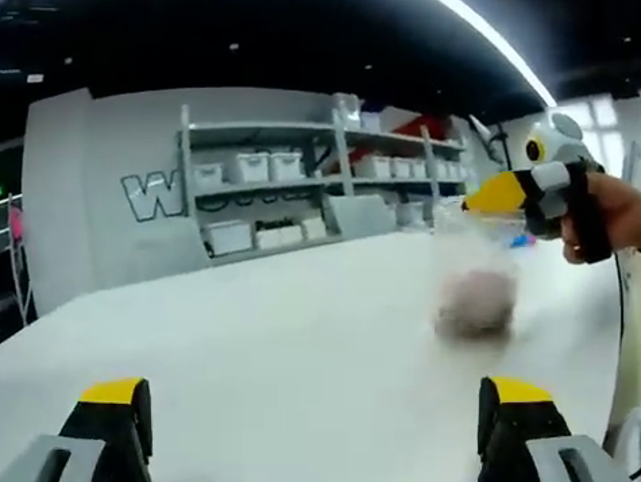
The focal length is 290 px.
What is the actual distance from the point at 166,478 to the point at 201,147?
10.421ft

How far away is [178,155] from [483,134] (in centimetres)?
308.3

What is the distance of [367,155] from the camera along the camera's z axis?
3610 mm

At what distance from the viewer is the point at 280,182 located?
8.884 feet

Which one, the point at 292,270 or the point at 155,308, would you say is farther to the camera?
the point at 292,270

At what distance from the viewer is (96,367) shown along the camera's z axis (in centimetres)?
21.9

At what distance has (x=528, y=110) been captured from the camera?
4.093m

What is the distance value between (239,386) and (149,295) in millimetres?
639

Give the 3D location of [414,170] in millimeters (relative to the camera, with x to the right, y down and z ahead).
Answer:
(1380, -1036, 3951)

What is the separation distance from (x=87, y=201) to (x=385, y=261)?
305.4 centimetres

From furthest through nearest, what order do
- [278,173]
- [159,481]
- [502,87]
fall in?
[502,87] → [278,173] → [159,481]

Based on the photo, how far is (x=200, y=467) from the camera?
10.3 cm

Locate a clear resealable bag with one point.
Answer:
[475, 278]

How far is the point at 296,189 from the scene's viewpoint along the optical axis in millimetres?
3563

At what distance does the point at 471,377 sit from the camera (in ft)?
0.510

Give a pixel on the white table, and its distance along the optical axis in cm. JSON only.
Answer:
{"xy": [282, 326], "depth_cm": 32.5}

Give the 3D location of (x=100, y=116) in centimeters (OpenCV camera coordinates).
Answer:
(-244.6, -144.9, 228.5)

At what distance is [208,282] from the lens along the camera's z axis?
0.757 meters

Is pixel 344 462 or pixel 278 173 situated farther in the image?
pixel 278 173
